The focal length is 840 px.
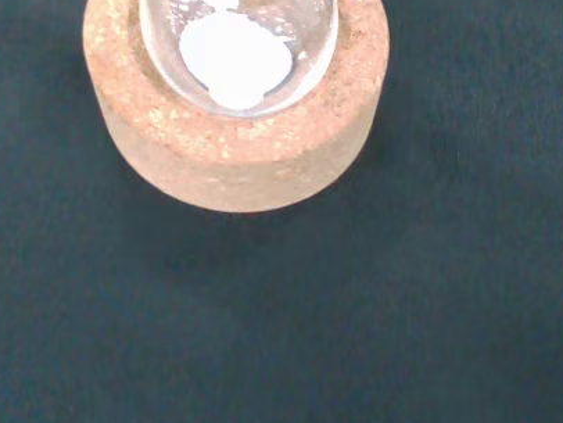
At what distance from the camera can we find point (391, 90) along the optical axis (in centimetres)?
25.5

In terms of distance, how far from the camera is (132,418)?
213mm

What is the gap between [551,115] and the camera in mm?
254

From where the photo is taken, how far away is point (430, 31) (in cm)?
26.5

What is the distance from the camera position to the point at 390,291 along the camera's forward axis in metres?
0.229

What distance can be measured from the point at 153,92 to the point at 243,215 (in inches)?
1.71

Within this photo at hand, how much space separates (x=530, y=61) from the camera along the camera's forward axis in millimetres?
262

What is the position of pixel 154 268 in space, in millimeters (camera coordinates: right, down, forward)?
(-34, 15, 229)

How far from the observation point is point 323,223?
23.6 centimetres

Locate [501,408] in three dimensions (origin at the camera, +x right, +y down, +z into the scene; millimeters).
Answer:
(57, 52, 216)

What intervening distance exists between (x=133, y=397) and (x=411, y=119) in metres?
0.112

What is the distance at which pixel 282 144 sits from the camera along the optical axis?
0.693 feet

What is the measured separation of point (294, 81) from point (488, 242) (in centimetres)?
7.2

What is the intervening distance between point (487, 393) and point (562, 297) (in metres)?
0.036

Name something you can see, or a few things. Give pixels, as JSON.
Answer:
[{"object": "flask", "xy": [240, 21]}]
